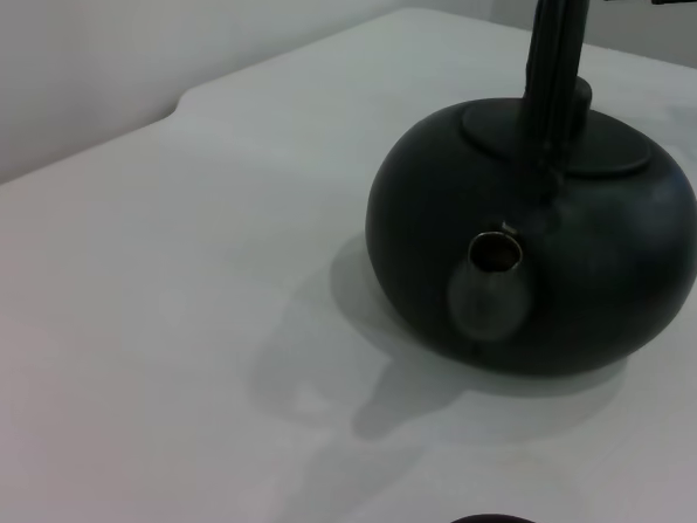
Relative to the camera, the teapot at (x=557, y=259) sits at a depth of 24 centimetres.
Measured point to point, the teapot at (x=557, y=259) and the spot at pixel (x=345, y=197) are 18 centimetres apart.
Along the camera's viewing axis, the spot at pixel (x=432, y=133) is 28 centimetres out.
